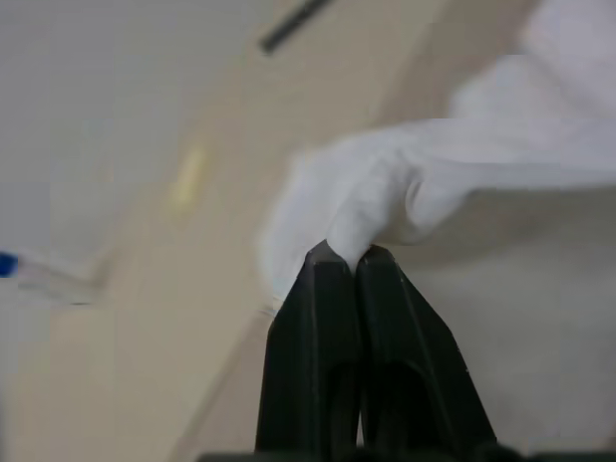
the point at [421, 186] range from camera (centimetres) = 9.2
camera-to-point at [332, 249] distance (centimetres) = 8.1
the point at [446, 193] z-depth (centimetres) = 9.2
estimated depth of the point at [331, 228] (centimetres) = 8.4
